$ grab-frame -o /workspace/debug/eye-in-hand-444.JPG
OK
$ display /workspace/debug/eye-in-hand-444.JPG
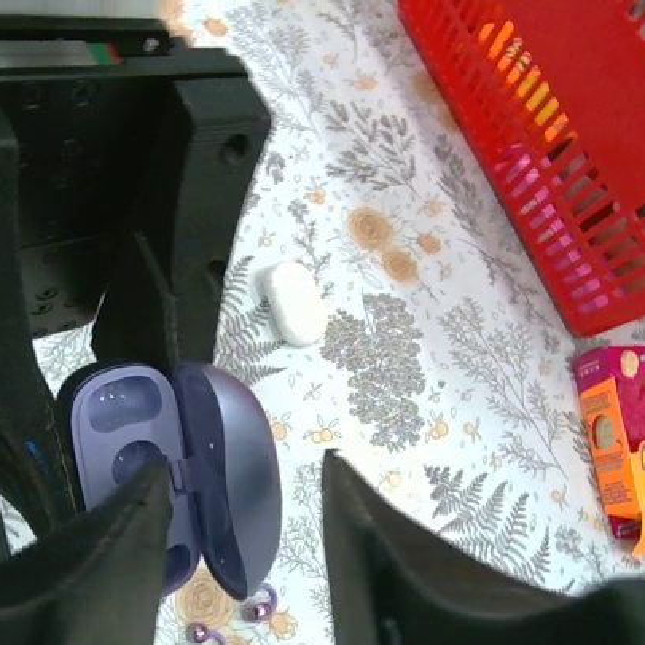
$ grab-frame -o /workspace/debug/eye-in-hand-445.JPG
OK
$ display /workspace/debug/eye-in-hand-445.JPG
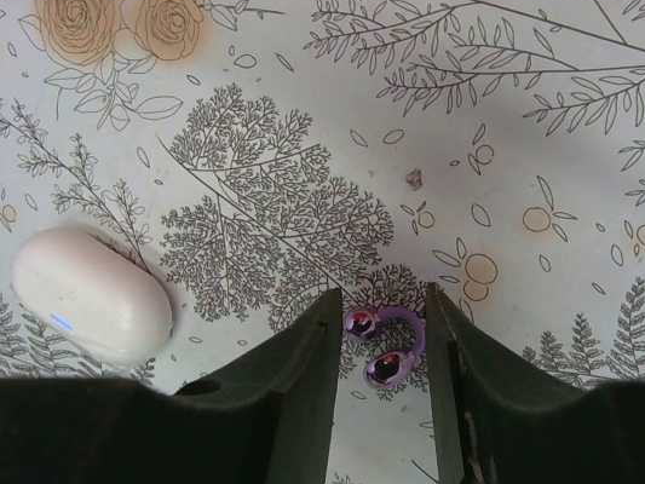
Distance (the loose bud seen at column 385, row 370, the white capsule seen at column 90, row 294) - 11cm
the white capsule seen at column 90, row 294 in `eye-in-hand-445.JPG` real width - 4cm
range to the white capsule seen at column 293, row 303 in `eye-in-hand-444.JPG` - 47cm
